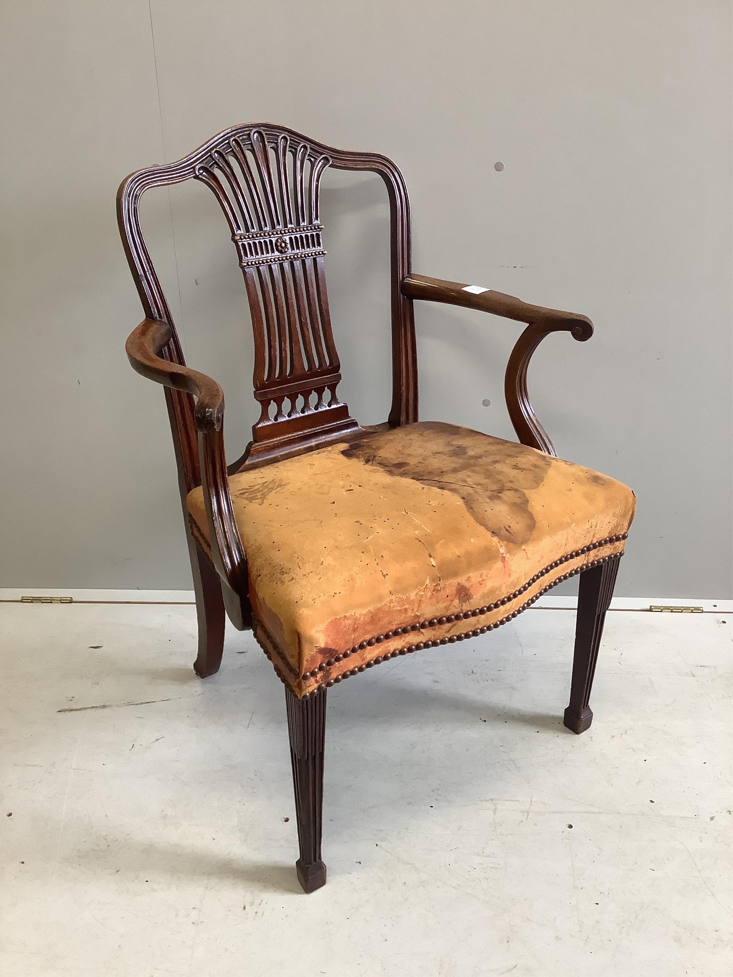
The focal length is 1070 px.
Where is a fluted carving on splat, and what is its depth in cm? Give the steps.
Position in the image: (279, 283)
Edges: (243, 125), (314, 444)
Span in pixels = sqrt((314 - 243)^2 + (444 - 125)^2) = 327 px
Actual span ≈ 44.7 cm
Distance from the camera = focal length * actual span / span in pixels = 1070 * 44.7 / 327 = 146.3 cm
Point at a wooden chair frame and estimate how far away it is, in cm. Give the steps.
Position in the image: (299, 381)
Edges: (252, 123), (322, 879)
Span in pixels = sqrt((322 - 252)^2 + (879 - 123)^2) = 759 px
Actual span ≈ 102.5 cm
Distance from the camera = focal length * actual span / span in pixels = 1070 * 102.5 / 759 = 144.5 cm
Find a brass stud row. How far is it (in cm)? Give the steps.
Position in the image: (453, 636)
Edges: (286, 683), (621, 557)
Span in pixels = sqrt((621 - 286)^2 + (683 - 557)^2) = 358 px
Actual span ≈ 41.1 cm
Distance from the camera = focal length * actual span / span in pixels = 1070 * 41.1 / 358 = 122.8 cm
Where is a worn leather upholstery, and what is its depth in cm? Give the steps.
Position in the image: (411, 543)
Edges: (207, 547), (633, 496)
Span in pixels = sqrt((633 - 207)^2 + (547 - 496)^2) = 429 px
Actual span ≈ 49.3 cm
Distance from the camera = focal length * actual span / span in pixels = 1070 * 49.3 / 429 = 123.0 cm
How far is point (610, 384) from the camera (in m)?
1.685
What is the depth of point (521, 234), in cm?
160.1
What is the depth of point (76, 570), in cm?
187.7
